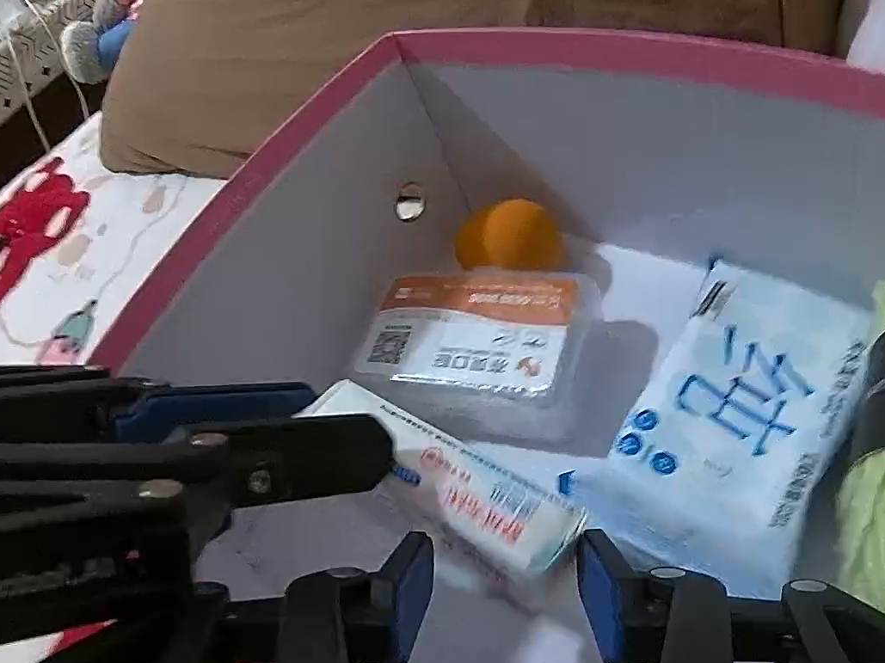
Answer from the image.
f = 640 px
How long would a straight line from the orange ball at (515, 235) to the blue-white tissue pack at (721, 452) be? Answer in centimetres. Tell me briefly. Answer: It's about 11.8 centimeters.
Which is the more faraway one, the blue-white tissue pack at (721, 452) or the orange ball at (515, 235)? Tell me briefly. Answer: The orange ball, I'd say.
I'm curious how long the orange ball at (515, 235) is. Answer in centimetres. Tell me briefly. Answer: Roughly 4.4 centimeters at its longest.
